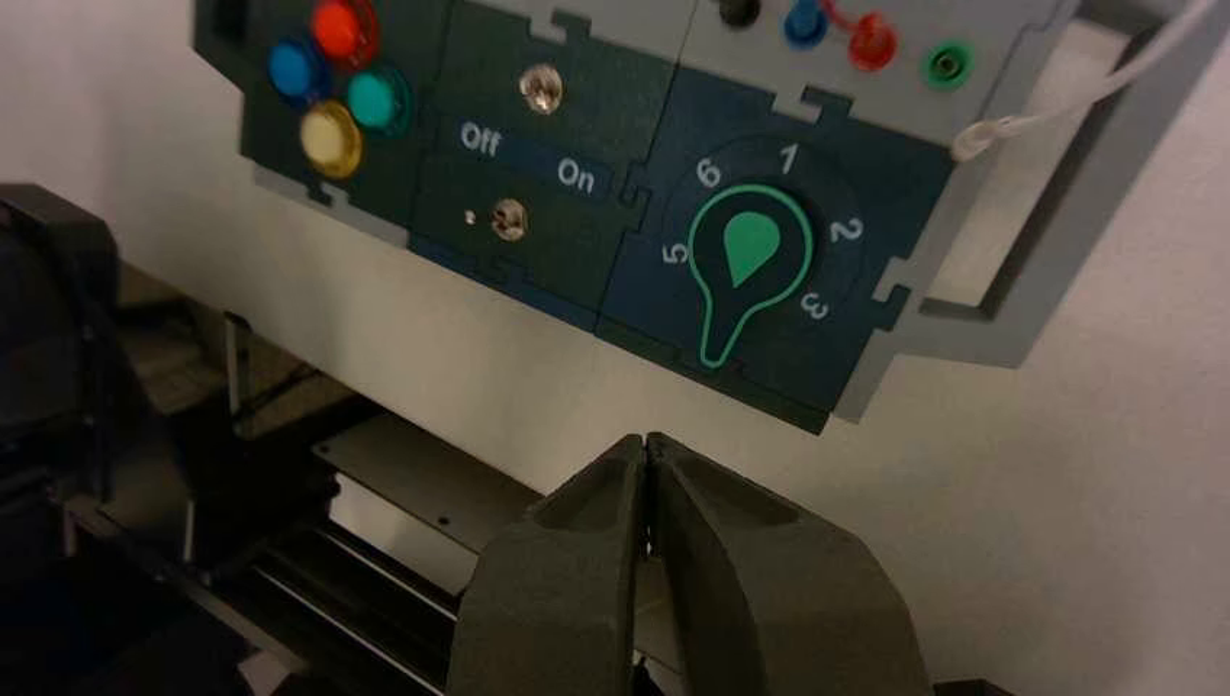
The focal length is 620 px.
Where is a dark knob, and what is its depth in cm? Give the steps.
Location: (749, 251)
Endpoints: (691, 226), (773, 305)
Size in the image = sqrt((773 - 691)**2 + (305 - 226)**2) = 114 px
Physical size ~ 3.8 cm
Depth = focal length * physical size / size in the image = 620 * 3.8 / 114 = 20.7 cm
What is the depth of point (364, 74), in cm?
25.8
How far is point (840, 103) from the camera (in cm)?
20.2
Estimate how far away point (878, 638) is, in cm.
6.9
